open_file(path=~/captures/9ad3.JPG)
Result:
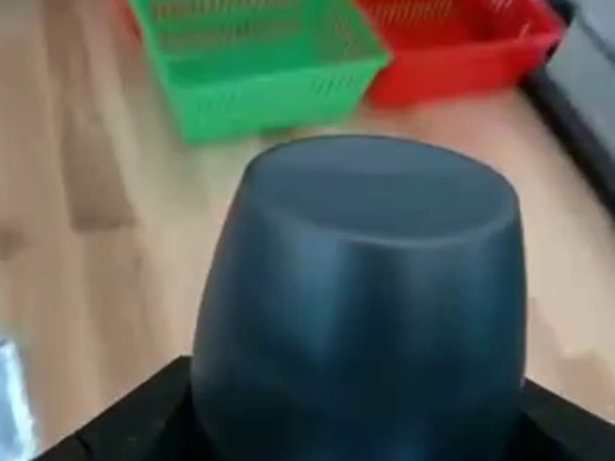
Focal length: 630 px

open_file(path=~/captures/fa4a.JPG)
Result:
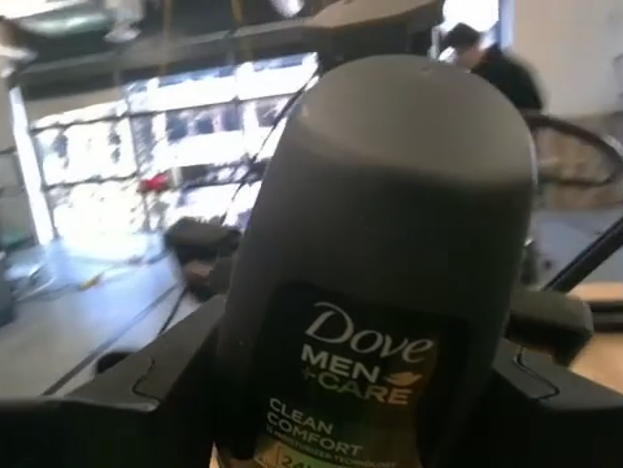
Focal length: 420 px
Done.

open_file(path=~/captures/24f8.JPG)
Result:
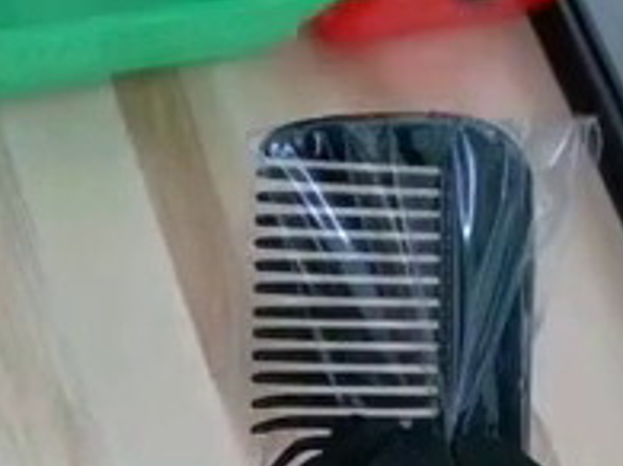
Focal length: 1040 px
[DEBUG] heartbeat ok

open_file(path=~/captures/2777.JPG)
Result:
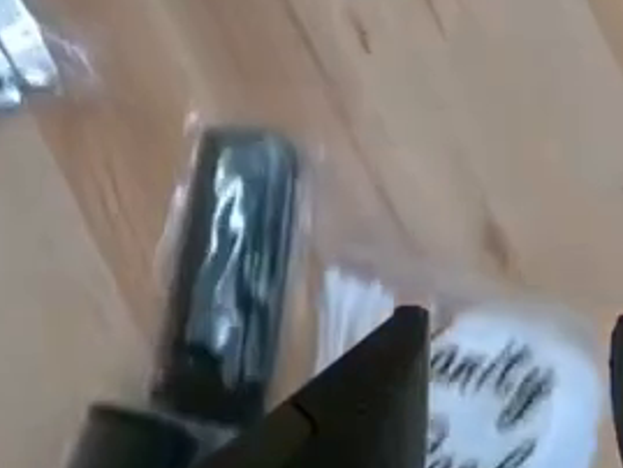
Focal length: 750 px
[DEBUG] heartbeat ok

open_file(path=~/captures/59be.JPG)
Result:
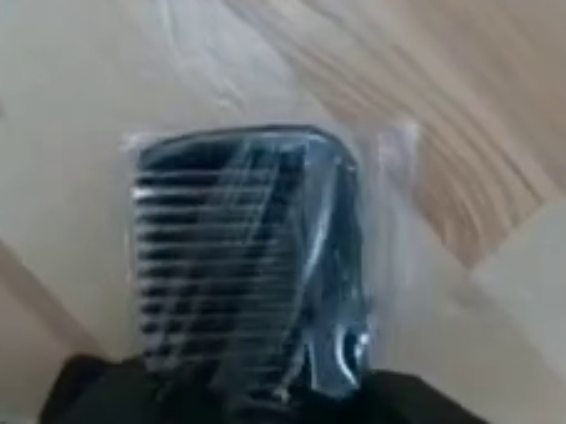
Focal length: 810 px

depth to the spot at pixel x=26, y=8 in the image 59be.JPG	8.5 cm
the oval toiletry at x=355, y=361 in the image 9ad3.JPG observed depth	6.7 cm
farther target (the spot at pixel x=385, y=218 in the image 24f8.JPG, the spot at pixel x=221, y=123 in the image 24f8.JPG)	the spot at pixel x=221, y=123 in the image 24f8.JPG
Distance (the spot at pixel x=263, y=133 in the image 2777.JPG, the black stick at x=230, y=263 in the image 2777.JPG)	3.9 cm
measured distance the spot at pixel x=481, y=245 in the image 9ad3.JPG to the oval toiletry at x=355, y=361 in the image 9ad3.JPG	1.8 cm
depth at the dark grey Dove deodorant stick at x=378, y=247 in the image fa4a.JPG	6.1 cm
